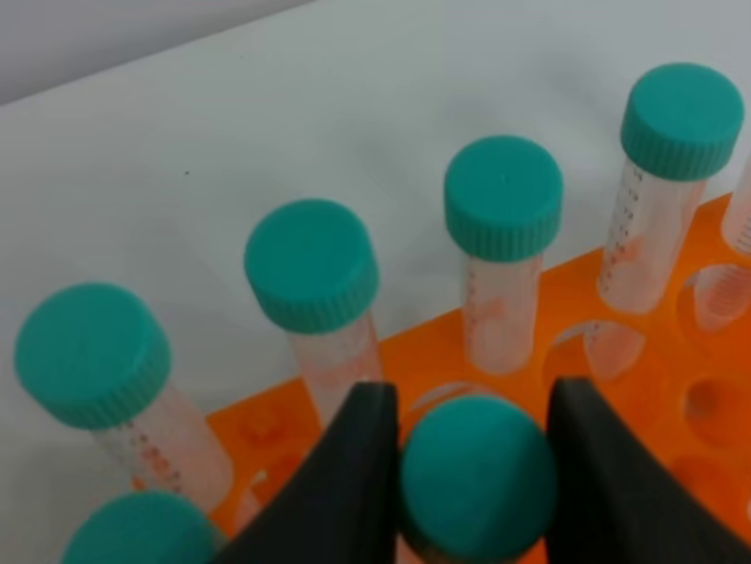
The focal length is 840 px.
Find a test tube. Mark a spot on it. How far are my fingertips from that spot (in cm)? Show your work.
Where the fingertips would meet: pixel (475, 441), depth ≈ 12.4 cm
Test tube: pixel (475, 473), depth ≈ 10.3 cm
Ahead = object depth − fingertip depth = 10.3 − 12.4 = -2.1 cm
Right of the fingertips ≈ -0.1 cm
Down from the fingertips ≈ -0.1 cm
Total distance = √(ahead² + right² + down²) = √((-2.1)² + (-0.1)² + (-0.1)²) = 2.1 cm
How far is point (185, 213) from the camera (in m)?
0.295
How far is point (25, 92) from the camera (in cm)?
33.1
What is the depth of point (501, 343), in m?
0.188
